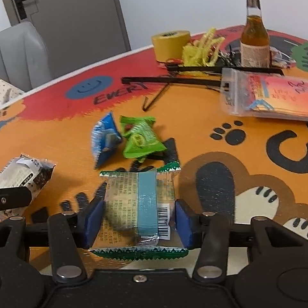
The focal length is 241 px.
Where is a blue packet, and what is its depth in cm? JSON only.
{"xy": [104, 139], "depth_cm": 24.9}
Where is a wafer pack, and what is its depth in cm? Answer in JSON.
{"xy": [21, 175], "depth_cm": 21.0}
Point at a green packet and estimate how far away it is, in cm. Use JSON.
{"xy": [140, 137], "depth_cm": 24.9}
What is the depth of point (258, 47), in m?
0.327
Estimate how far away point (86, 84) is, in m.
0.464
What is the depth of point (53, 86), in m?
0.503
